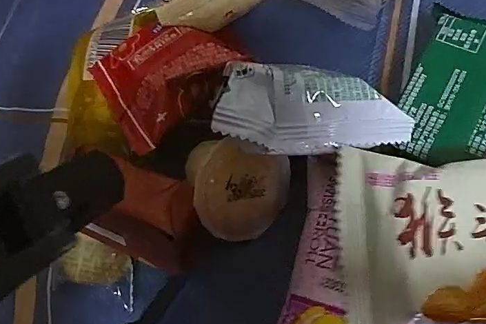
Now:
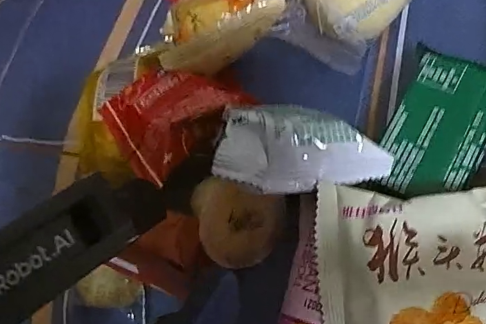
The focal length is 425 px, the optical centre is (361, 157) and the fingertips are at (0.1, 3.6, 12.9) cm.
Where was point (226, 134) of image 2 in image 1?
[228, 88]
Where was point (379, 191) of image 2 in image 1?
[402, 157]
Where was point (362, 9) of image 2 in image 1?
out of view
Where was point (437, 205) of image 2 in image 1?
[474, 172]
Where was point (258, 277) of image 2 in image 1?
[258, 252]
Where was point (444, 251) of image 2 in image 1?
[483, 223]
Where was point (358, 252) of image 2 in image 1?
[387, 224]
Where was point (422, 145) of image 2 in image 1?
[443, 107]
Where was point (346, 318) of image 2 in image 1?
[373, 299]
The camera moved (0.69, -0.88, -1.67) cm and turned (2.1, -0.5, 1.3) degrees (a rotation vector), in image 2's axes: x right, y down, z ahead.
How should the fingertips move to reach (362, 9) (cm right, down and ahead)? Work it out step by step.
Match in image 1: out of view, so can't triangulate
Depth by eye ≈ 19.6 cm
Right of the camera ≈ 0.0 cm
Down from the camera ≈ -7.1 cm
From the fingertips = (right, down, depth) - fingertips = (0.0, -7.1, 19.6) - (0.1, 3.6, 12.9) = (-0.1, -10.7, 6.7) cm
Between the fingers? no
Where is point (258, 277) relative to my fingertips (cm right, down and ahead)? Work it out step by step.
Match in image 1: (258, 252)
Lens distortion: small
Corrected for the turn = (258, 252) rotated by (-2.1, 0.5, -1.3) degrees = (263, 271)
Parallax in y = 271 - 277 = -6 px, too small to triangulate
Depth by eye ≈ 19.6 cm
Right of the camera ≈ -5.0 cm
Down from the camera ≈ 5.8 cm
From the fingertips = (right, down, depth) - fingertips = (-5.0, 5.8, 19.6) - (0.1, 3.6, 12.9) = (-5.1, 2.2, 6.7) cm
Between the fingers? no
